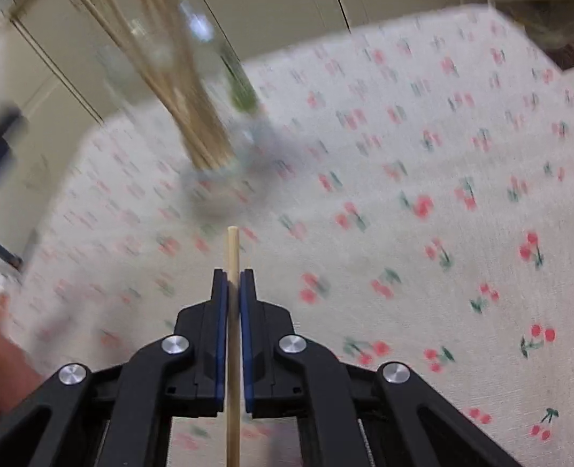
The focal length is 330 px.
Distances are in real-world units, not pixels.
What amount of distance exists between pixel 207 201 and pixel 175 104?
0.075m

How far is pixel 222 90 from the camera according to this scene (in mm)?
176

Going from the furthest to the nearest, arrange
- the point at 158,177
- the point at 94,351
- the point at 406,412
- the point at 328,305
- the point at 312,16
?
the point at 312,16, the point at 158,177, the point at 94,351, the point at 328,305, the point at 406,412

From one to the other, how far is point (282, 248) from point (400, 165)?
8.4 cm

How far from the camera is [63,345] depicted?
19.2 centimetres

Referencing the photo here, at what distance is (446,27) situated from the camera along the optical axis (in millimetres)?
227

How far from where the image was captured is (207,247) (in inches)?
7.92

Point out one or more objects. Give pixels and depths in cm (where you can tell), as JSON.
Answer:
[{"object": "jar", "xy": [226, 118], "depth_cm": 18.7}, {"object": "single wooden chopstick", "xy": [232, 356]}]

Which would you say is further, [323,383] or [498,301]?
[498,301]

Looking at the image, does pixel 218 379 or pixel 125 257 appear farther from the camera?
pixel 125 257

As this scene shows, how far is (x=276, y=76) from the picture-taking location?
0.916 feet

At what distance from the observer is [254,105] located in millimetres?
204

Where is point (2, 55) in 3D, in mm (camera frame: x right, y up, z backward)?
(-1037, 647, -740)

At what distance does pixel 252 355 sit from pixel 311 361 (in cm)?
1.5

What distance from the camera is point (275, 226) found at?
19.2 centimetres

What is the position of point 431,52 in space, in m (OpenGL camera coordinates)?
(0.124, 0.141, -0.221)

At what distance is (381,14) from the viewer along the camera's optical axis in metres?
0.749

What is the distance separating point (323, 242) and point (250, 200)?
6.1cm
